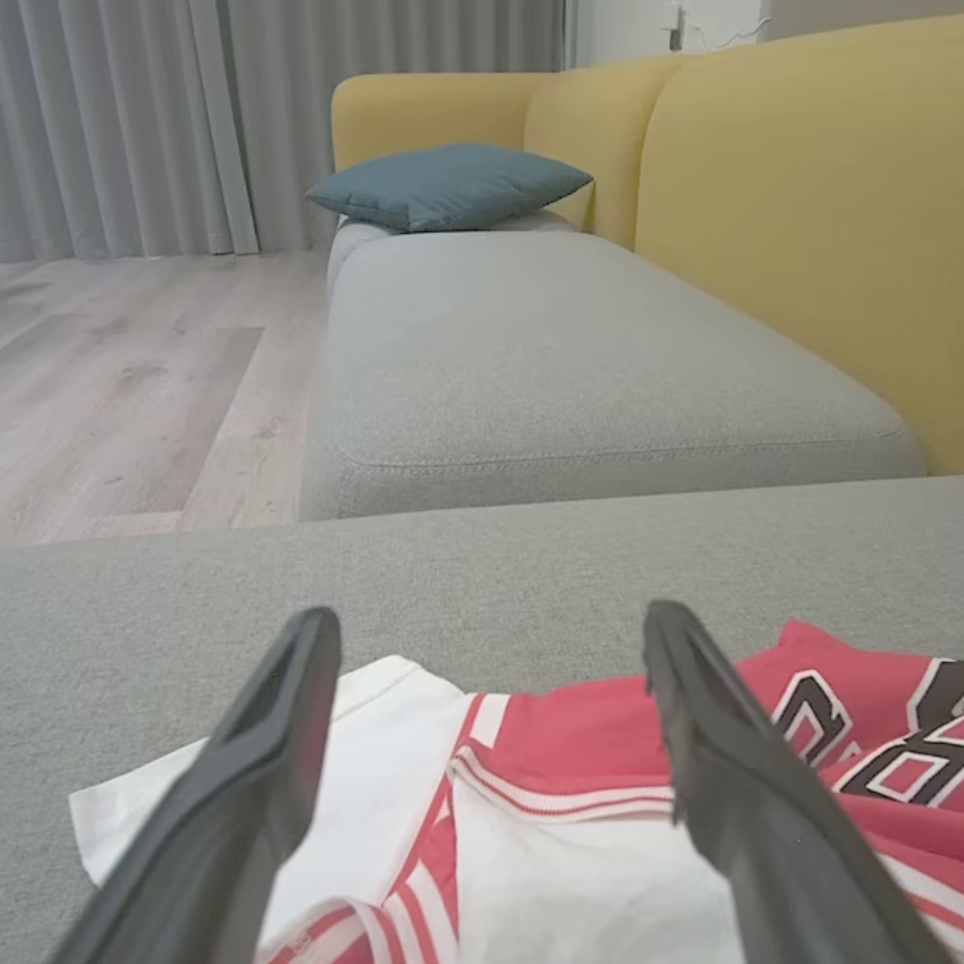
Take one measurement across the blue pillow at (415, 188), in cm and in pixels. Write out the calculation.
Actual size: about 65.4 cm
Edges: (307, 193), (590, 182)
Apparent size = sqrt((590 - 307)^2 + (193 - 182)^2) = 283 px
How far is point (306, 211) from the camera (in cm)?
345.1
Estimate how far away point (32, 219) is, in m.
3.308
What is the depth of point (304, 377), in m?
1.888
